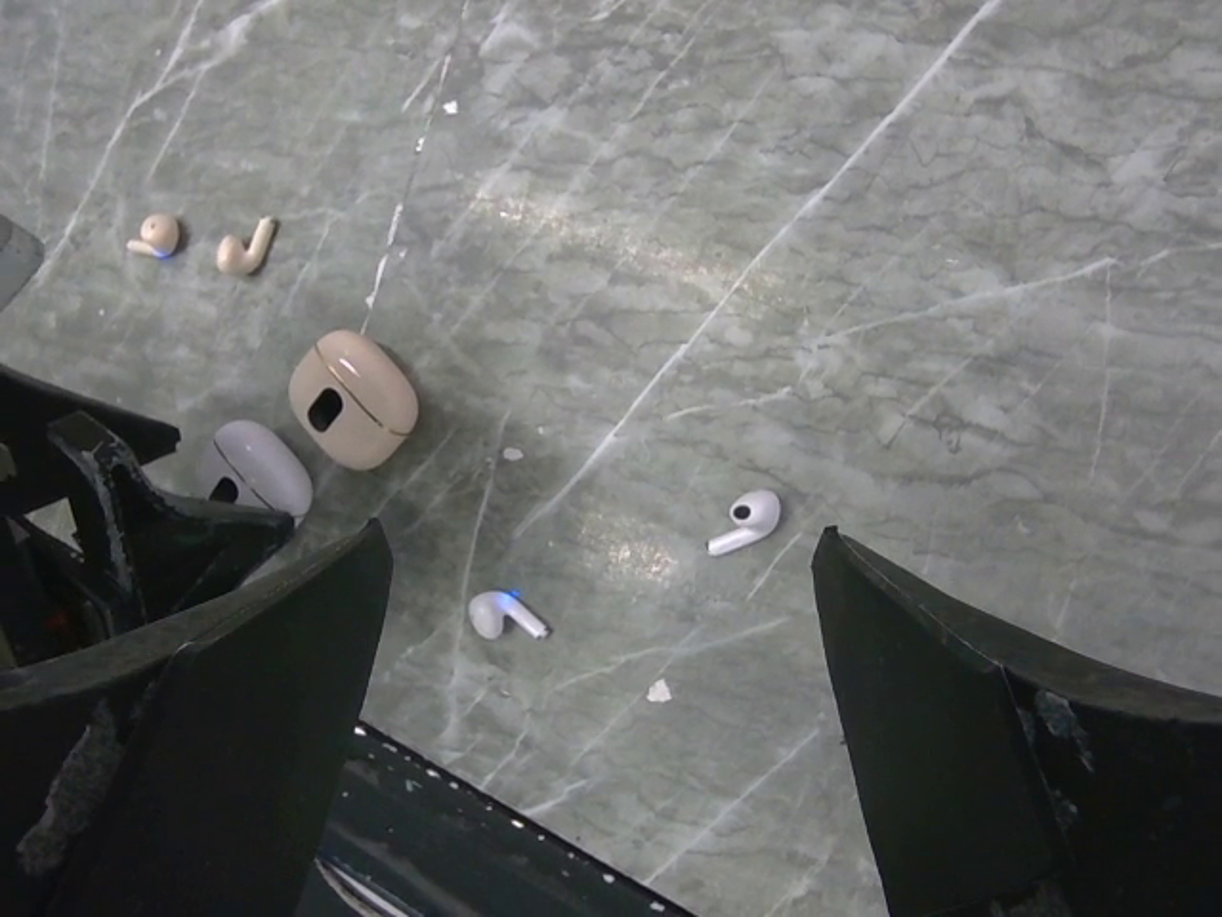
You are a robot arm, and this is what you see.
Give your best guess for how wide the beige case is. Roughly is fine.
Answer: 53 mm
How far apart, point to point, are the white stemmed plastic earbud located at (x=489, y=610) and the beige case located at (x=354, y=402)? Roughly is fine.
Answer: 96 mm
